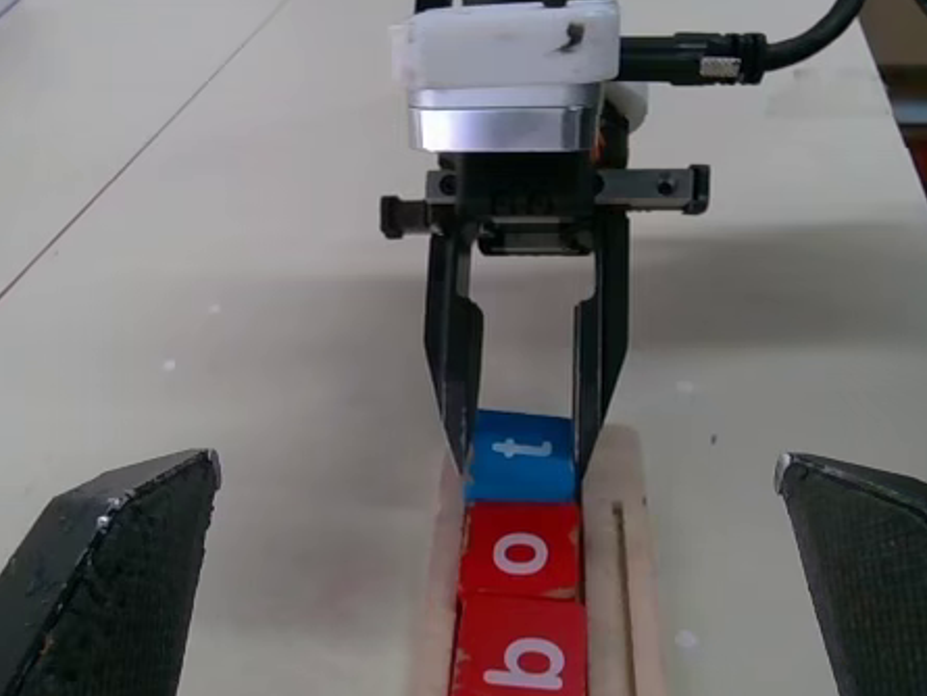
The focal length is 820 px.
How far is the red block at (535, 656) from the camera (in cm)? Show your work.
Real span ≈ 3.1 cm
Opposite edges: (457, 651), (586, 660)
Apparent span = sqrt((586 - 457)^2 + (660 - 651)^2) = 129 px
Depth = focal length * real span / apparent span = 820 * 3.1 / 129 = 19.7 cm
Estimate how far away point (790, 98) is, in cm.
40.5
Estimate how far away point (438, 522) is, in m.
0.23
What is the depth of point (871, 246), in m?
0.31
